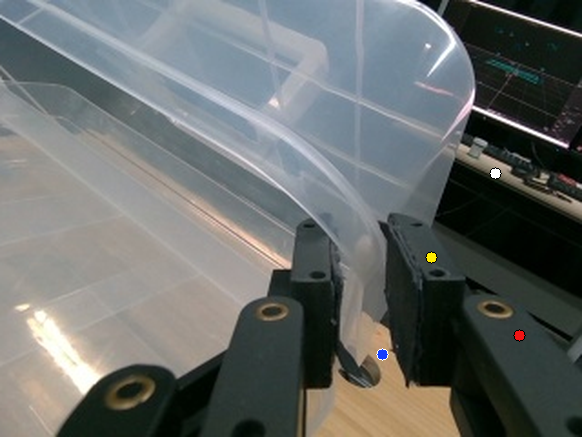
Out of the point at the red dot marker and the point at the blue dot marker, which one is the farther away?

The more distant is the point at the blue dot marker.

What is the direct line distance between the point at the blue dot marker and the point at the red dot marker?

I get 38.1 centimeters.

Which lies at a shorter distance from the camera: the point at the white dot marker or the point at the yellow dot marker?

The point at the yellow dot marker sits closer.

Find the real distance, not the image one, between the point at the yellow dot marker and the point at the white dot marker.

It's about 108.1 centimeters.

